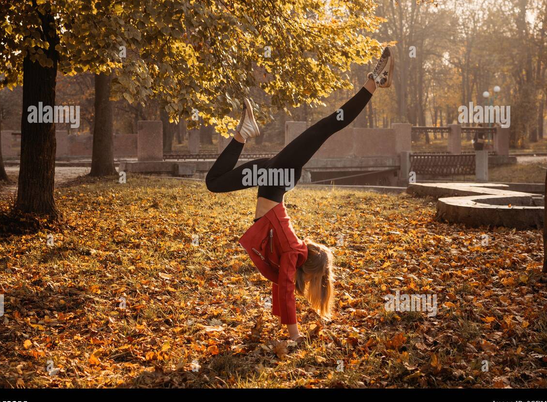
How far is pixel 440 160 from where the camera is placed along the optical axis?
28715 mm

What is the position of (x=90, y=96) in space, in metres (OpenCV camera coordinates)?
(-12.09, -6.91, 34.90)

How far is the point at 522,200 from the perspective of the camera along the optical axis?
36.5 feet

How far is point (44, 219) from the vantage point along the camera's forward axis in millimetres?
8884

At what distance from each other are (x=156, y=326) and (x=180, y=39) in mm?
5077

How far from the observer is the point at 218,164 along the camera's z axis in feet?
13.8

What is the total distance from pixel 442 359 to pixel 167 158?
84.6 feet

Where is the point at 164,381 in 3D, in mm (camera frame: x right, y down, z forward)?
(-790, 1308, 3833)

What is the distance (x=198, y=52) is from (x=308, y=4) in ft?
11.4

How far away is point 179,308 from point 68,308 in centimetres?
113

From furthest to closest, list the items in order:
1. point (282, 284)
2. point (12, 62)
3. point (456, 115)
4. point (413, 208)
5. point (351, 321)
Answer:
point (456, 115) > point (413, 208) > point (12, 62) > point (351, 321) > point (282, 284)

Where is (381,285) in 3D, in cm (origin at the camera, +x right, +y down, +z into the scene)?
(125, 98, 613)

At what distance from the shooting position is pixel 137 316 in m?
5.32

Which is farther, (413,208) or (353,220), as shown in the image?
(413,208)

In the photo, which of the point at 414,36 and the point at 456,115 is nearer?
the point at 414,36

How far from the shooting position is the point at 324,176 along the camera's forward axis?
1047 inches

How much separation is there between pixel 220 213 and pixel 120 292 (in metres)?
5.00

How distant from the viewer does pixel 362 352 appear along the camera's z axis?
4.36 metres

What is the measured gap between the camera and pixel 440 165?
2868cm

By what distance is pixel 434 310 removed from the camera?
5.19m

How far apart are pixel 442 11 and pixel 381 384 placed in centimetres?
4585

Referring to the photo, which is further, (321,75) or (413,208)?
(413,208)
